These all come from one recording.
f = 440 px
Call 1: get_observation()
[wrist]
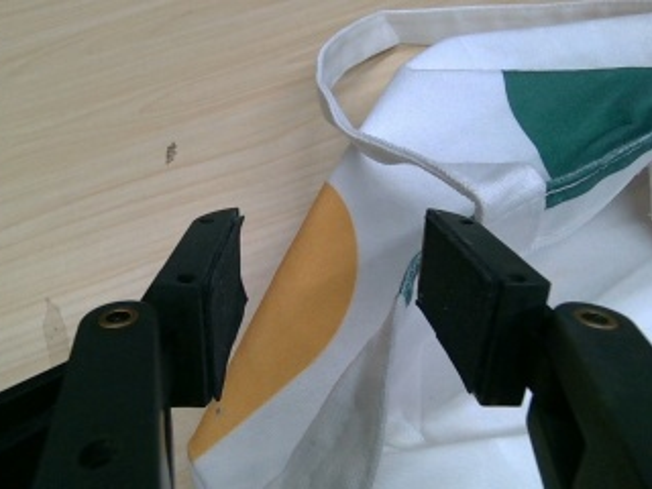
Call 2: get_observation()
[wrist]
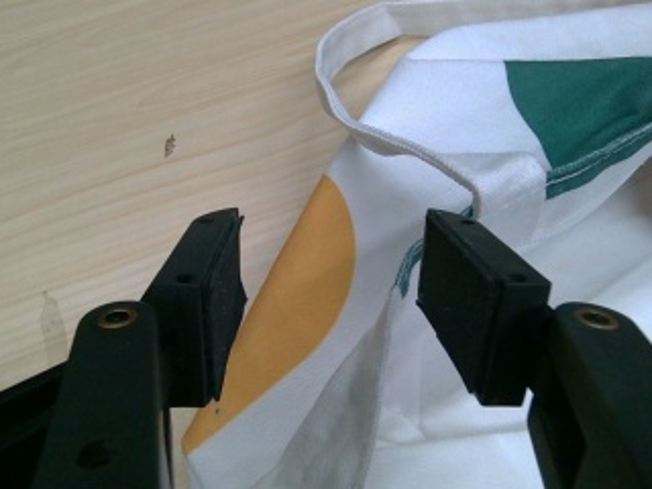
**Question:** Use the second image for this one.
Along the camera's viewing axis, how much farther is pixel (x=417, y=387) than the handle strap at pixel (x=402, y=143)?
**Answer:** 47 millimetres

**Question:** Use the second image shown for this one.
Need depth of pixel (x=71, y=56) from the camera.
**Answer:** 283 millimetres

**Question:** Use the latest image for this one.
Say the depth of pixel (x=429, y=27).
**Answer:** 296 millimetres

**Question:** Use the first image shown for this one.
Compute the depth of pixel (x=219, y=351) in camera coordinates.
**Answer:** 88 millimetres

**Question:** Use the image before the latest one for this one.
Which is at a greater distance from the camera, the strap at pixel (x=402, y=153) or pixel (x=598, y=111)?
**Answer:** Pixel (x=598, y=111)

